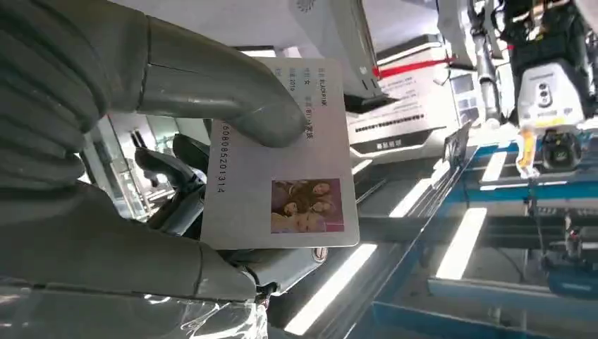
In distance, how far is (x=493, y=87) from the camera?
1.947m

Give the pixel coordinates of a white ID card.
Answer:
(289,162)

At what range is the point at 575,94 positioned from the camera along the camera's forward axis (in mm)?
1606

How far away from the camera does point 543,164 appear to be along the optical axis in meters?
1.973
